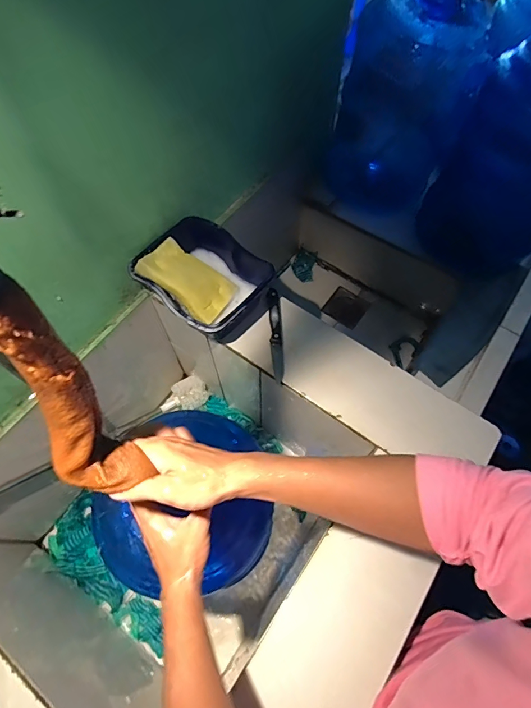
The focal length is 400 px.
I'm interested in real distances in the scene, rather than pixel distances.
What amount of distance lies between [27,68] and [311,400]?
52.8cm

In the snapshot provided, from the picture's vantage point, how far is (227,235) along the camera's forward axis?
0.683 metres

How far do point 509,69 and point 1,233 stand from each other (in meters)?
0.801

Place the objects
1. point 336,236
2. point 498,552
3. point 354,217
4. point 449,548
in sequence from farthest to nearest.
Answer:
1. point 336,236
2. point 354,217
3. point 449,548
4. point 498,552

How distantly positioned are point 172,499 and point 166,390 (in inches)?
26.87

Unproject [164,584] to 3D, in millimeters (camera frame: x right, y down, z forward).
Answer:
(-108, 246, 428)

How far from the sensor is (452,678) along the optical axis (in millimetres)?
308

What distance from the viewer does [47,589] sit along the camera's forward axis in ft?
2.475

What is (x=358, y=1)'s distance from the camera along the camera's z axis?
3.591 ft

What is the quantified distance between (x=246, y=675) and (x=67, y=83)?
2.359 ft

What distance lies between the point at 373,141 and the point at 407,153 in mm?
97

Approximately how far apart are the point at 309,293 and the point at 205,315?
562mm

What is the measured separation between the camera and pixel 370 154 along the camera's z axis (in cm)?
108.7

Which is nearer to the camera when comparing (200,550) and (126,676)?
(200,550)

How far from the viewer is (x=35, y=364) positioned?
0.255 metres

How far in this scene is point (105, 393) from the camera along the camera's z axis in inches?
35.07

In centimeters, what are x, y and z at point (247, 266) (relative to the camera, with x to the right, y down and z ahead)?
(-3.0, -14.9, 68.2)

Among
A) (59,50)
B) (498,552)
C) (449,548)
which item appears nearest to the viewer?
(498,552)

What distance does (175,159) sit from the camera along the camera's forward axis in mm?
661

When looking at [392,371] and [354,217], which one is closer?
[392,371]

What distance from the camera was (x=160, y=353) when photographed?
3.309 feet

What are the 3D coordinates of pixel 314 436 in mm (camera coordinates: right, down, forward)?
(108, 183, 892)

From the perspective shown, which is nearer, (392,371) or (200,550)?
(200,550)
